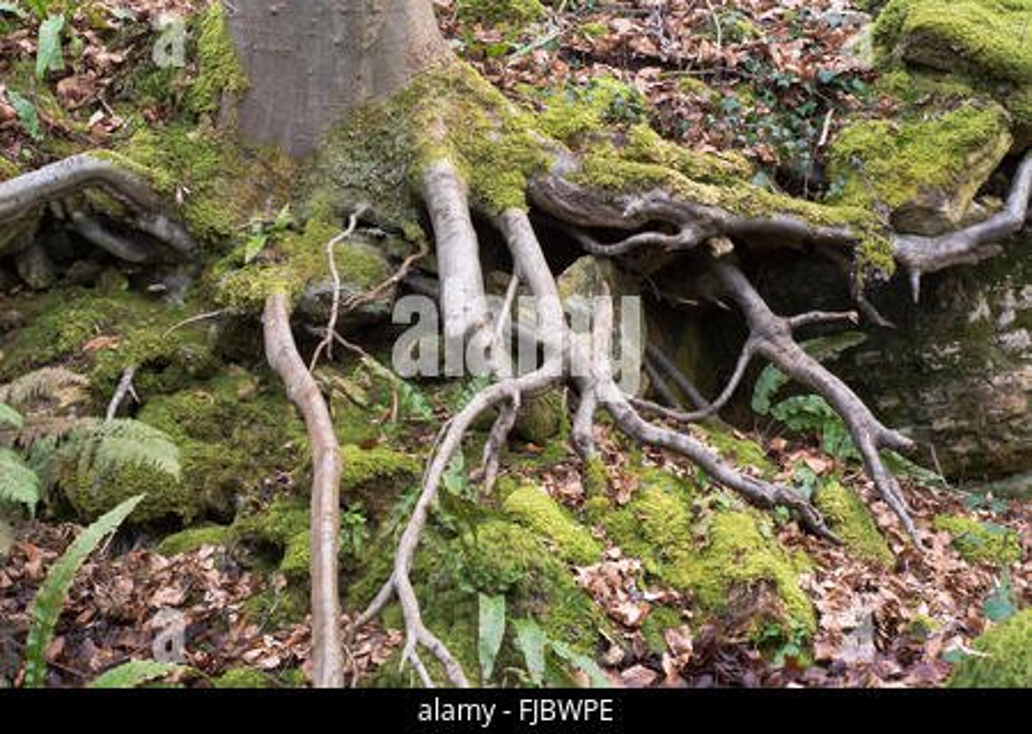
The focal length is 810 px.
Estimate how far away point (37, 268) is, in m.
5.496
